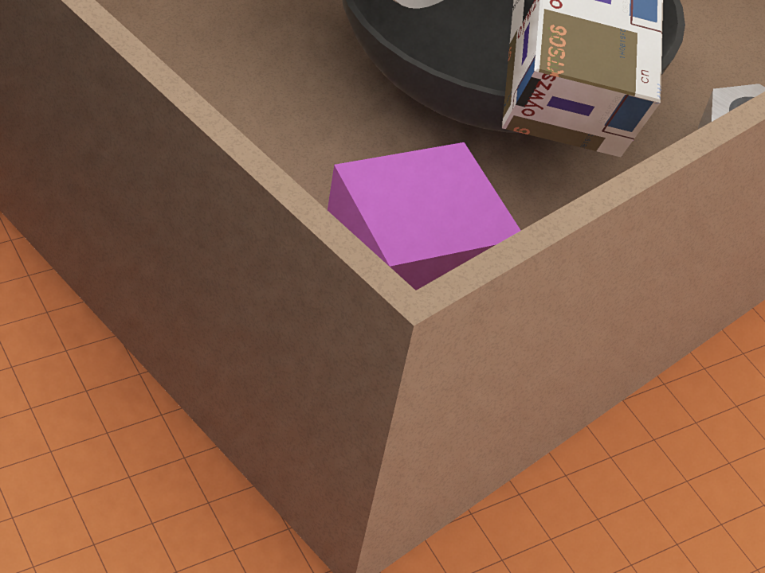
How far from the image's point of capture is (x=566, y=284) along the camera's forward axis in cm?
36.7

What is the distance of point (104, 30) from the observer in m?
0.377

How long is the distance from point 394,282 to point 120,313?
5.91 inches

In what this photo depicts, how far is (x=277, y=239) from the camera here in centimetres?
34.9

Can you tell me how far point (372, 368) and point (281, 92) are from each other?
23.9 cm

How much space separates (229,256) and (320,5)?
25.3cm

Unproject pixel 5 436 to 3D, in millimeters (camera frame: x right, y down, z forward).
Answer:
(-118, 47, 426)

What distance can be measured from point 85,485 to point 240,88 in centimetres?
19.7

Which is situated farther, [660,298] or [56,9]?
[660,298]

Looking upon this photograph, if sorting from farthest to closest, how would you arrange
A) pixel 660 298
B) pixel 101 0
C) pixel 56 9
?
1. pixel 101 0
2. pixel 660 298
3. pixel 56 9

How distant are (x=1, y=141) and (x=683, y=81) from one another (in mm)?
296

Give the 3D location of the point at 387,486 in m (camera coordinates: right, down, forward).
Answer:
(0.001, 0.054, 0.370)

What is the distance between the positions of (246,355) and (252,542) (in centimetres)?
6.2

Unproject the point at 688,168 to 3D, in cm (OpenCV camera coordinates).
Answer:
(8.4, -3.2, 37.4)

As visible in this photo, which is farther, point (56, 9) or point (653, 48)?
point (653, 48)

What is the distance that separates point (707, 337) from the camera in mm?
493

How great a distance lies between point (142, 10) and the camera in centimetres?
57.8

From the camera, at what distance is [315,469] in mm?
388

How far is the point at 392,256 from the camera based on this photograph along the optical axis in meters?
0.429

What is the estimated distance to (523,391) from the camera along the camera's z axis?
1.303 ft

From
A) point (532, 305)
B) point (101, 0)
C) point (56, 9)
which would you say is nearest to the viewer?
point (532, 305)

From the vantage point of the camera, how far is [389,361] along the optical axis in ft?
1.092

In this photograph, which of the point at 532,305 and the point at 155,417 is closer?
the point at 532,305
